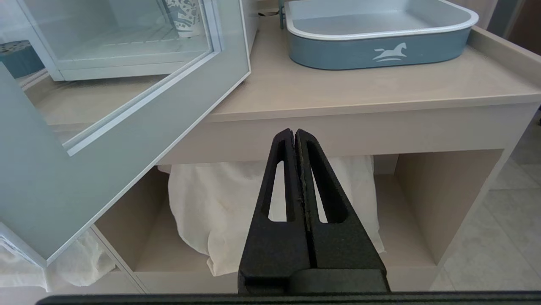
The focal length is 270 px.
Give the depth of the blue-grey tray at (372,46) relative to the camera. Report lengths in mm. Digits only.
463

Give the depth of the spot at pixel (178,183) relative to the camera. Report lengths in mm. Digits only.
654

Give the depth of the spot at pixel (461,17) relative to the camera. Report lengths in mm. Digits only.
524

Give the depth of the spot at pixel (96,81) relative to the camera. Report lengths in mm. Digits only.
531

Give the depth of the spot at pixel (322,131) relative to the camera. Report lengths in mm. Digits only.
429

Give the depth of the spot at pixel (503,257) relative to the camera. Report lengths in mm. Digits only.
1093

